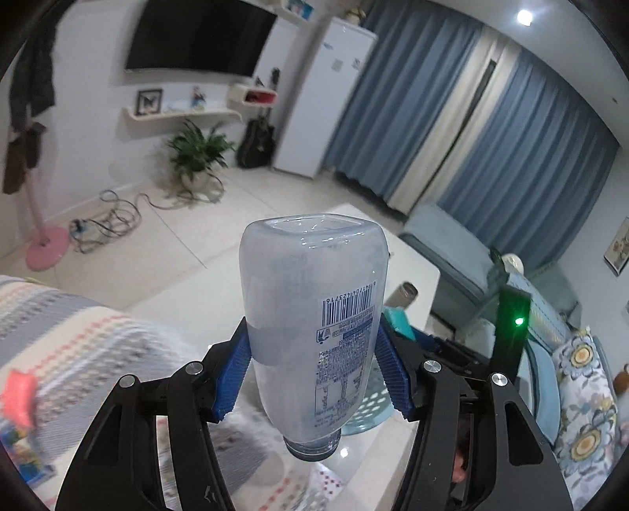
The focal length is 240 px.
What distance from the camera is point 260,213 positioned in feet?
5.787

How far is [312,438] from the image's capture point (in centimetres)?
10.7

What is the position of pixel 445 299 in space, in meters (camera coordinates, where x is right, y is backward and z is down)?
(0.882, -1.454, 0.267)

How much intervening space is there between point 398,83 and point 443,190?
1.189 meters

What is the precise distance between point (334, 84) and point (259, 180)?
3.869 ft

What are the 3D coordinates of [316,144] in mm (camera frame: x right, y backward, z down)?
(20, -2233, -1164)

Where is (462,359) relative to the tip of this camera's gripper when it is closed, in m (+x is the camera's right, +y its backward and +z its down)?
(0.131, -0.041, 0.053)

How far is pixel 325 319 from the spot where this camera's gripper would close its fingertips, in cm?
4.3

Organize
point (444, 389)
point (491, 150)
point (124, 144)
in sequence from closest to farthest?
point (444, 389) → point (124, 144) → point (491, 150)

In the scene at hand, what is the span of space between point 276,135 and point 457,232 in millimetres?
2007

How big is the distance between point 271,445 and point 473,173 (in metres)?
2.516

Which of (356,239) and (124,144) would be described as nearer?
(356,239)

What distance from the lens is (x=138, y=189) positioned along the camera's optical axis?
4.677 ft

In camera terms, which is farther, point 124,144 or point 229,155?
point 229,155

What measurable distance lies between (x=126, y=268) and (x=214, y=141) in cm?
103.2

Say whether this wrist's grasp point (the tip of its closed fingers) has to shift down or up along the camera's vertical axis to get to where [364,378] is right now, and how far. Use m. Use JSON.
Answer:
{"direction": "down", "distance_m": 0.027}

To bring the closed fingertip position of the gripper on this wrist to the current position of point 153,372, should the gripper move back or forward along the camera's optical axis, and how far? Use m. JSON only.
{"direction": "forward", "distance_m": 0.052}

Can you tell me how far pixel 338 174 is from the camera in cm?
277.3

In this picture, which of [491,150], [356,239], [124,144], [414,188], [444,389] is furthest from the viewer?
[414,188]

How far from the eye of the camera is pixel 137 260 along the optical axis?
1051 millimetres

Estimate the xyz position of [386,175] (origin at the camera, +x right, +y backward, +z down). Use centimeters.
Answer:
(75.5, -235.7, -88.5)

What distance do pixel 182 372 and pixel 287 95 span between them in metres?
2.671

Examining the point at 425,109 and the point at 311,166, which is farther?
the point at 311,166

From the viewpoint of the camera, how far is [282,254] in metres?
0.083

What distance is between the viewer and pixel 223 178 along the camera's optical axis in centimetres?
195.0

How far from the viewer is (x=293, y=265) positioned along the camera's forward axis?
8.3 cm

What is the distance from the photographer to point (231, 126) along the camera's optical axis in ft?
5.999
